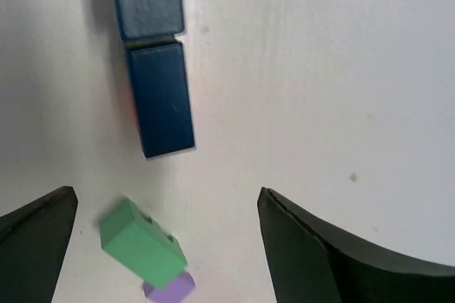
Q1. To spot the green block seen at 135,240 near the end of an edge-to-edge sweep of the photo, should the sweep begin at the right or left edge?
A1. Right.

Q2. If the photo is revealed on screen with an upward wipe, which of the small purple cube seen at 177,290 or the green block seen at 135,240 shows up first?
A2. The small purple cube.

